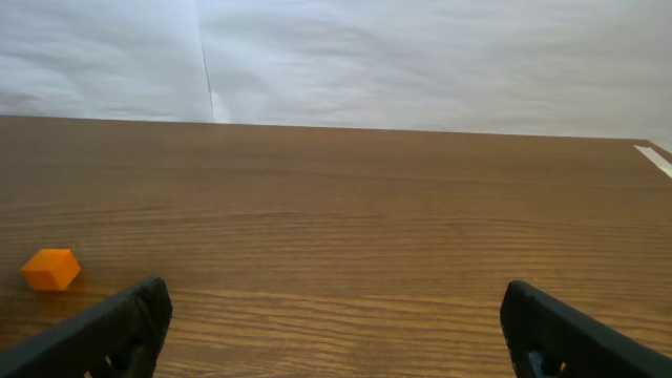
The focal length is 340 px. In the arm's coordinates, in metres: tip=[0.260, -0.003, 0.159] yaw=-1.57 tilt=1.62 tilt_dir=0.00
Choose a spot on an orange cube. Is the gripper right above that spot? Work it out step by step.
Orange cube: pixel (50, 269)
Spot straight below the gripper: below the image
Offset right in the image ≈ -0.248 m
Offset up in the image ≈ 0.128 m
Image right, in the arm's axes = (cos(yaw), sin(yaw)) = (cos(-1.57), sin(-1.57)) = (0.001, -1.000)
Image up, in the arm's axes = (-sin(yaw), cos(yaw)) = (1.000, 0.001)
Move = offset right × image right + offset up × image up = -0.248 × (0.001, -1.000) + 0.128 × (1.000, 0.001) = (0.128, 0.248) m
Goal = tip + move = (0.260, -0.003) + (0.128, 0.248) = (0.388, 0.245) m
Distance to move = √(0.128² + 0.248²) = 0.279 m
Lined up (within 0.02 m)? 0.279 ≥ 0.02, so no
